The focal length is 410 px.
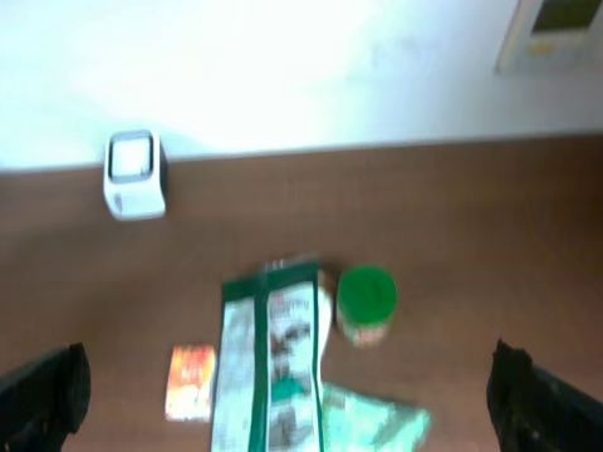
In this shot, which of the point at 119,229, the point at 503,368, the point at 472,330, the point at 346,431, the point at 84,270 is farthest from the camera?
the point at 119,229

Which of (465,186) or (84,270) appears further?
(465,186)

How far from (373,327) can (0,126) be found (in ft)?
2.272

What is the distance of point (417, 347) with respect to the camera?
0.509 metres

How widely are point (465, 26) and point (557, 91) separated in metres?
0.218

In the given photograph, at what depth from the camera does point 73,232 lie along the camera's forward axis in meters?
0.643

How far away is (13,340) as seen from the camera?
52.6cm

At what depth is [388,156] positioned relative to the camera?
72.9 centimetres

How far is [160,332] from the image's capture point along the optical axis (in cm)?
53.0

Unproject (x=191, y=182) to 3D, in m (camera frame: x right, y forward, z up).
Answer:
(-0.193, 0.705, 0.076)

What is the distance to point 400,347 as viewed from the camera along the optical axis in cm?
50.9

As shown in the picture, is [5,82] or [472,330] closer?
[472,330]

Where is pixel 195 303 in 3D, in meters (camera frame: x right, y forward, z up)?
(-0.147, 0.557, -0.107)

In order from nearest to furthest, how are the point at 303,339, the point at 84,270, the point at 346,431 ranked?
the point at 346,431, the point at 303,339, the point at 84,270

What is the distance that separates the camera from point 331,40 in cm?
59.4

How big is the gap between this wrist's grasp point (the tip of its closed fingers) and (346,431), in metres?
0.376

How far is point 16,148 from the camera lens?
70.7cm

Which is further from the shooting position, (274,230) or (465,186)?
(465,186)

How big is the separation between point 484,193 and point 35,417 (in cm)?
69.1

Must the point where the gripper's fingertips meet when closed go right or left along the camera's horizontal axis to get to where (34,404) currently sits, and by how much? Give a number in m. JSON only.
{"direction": "left", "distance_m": 0.044}

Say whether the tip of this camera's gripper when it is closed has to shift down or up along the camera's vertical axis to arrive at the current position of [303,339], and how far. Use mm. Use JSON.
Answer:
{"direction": "down", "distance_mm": 93}

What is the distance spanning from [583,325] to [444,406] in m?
0.212

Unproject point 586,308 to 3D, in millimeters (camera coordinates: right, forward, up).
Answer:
(361, 535, -105)

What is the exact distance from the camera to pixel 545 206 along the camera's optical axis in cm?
64.6

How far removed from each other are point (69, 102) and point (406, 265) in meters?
0.589

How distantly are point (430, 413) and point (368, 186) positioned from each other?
35.8 cm

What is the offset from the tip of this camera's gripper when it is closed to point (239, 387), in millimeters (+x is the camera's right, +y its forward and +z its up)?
(-66, 370, -151)
